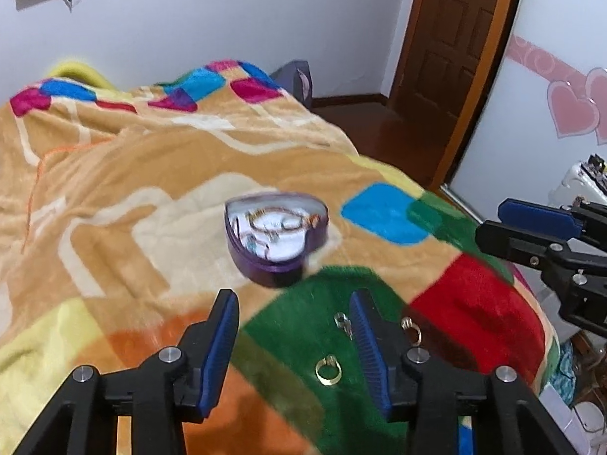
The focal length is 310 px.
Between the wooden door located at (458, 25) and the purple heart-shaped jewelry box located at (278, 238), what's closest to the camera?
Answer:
purple heart-shaped jewelry box
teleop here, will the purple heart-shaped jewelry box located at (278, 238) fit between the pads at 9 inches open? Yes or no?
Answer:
Yes
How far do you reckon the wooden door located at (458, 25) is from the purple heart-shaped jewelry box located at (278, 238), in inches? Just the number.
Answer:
76.1
